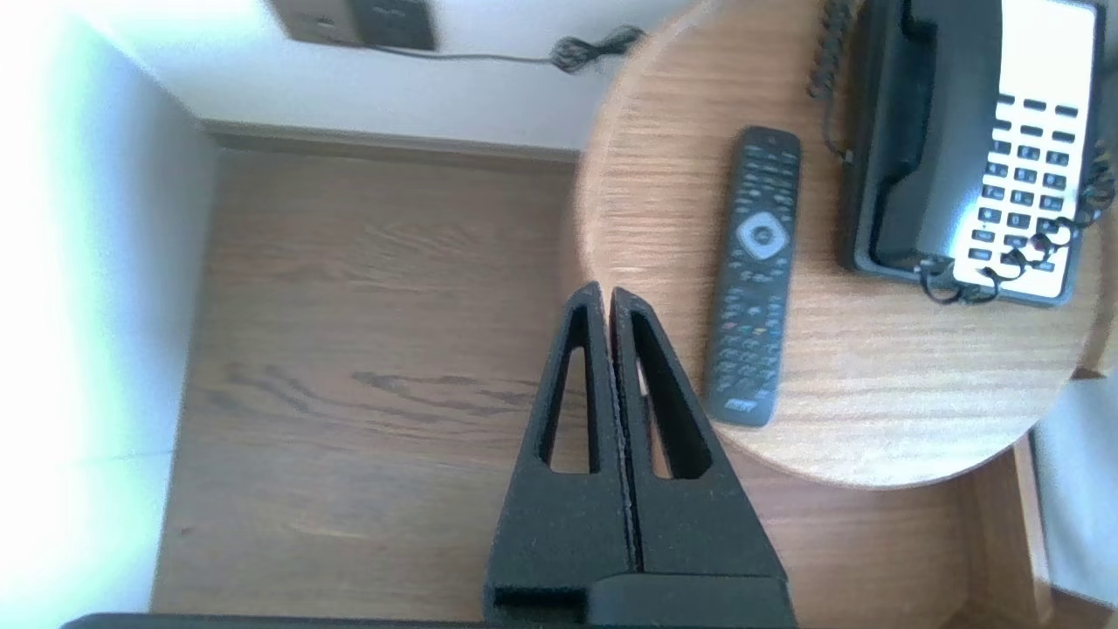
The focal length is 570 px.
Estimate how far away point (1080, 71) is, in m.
0.382
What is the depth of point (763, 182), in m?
0.408
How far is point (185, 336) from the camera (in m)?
0.967
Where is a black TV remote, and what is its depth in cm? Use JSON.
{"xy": [755, 276], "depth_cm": 39.4}
